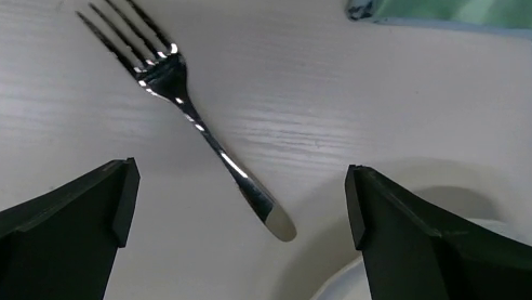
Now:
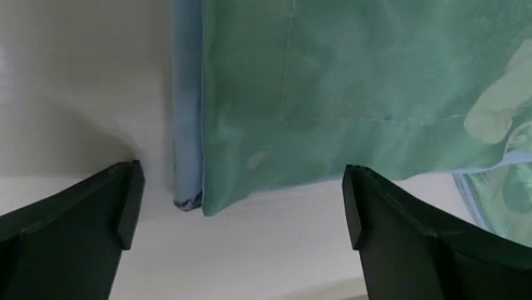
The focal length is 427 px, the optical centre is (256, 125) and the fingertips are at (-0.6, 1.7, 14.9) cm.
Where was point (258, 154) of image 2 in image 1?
out of view
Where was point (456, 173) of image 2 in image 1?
out of view
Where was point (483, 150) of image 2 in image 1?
out of view
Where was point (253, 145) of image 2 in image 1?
out of view
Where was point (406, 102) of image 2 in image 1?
out of view
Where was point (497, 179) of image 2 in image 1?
out of view
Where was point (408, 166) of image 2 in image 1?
[513, 15]
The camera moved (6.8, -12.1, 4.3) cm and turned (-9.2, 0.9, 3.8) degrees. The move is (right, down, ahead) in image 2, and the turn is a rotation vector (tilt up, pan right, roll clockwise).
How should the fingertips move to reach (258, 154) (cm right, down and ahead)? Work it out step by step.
Same point in image 1: out of view, so can't triangulate
Depth ≈ 15.0 cm
Right of the camera = (x − centre x) × depth / focal length = (258 − 256) × 15.0 / 427 = 0.1 cm
Down from the camera = (y − centre y) × depth / focal length = (154 − 125) × 15.0 / 427 = 1.0 cm
Offset = (right, down, depth) − fingertips = (0.1, 1.0, 15.0) − (-0.6, 1.7, 14.9) = (0.7, -0.7, 0.1) cm
Between the fingers? maybe
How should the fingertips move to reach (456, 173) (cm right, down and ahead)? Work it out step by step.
Same point in image 1: out of view, so can't triangulate
Depth ≈ 19.5 cm
Right of the camera ≈ 9.3 cm
Down from the camera ≈ 2.2 cm
Offset = (right, down, depth) − fingertips = (9.3, 2.2, 19.5) − (-0.6, 1.7, 14.9) = (9.9, 0.5, 4.6) cm
Between the fingers? no
